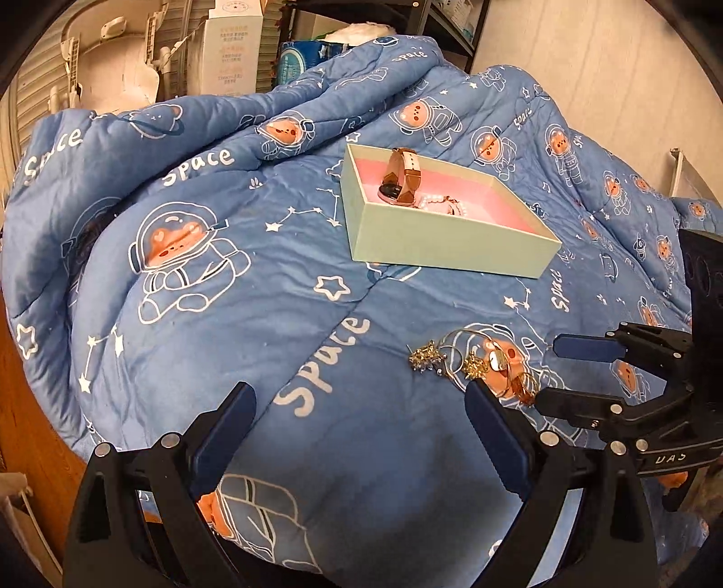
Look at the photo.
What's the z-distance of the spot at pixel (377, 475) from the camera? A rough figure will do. Somewhere near 10 cm.
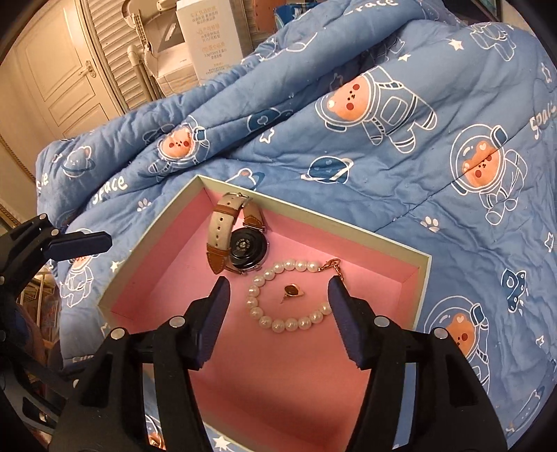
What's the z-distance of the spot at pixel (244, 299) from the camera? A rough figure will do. Somewhere near 16 cm.
